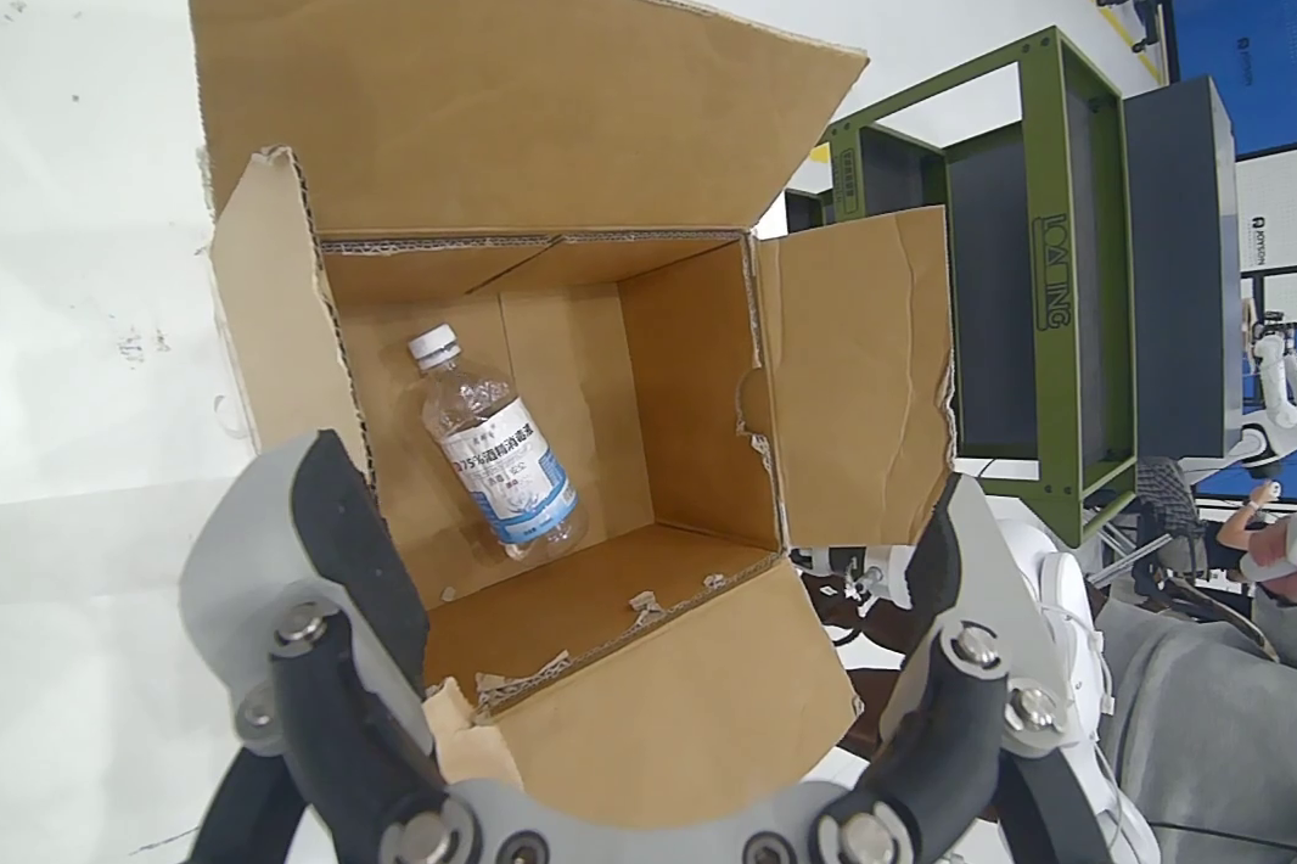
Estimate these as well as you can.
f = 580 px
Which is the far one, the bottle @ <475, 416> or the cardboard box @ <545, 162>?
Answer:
the bottle
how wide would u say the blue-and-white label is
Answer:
approx. 2.2 inches
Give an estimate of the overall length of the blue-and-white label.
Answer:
approx. 3.1 inches
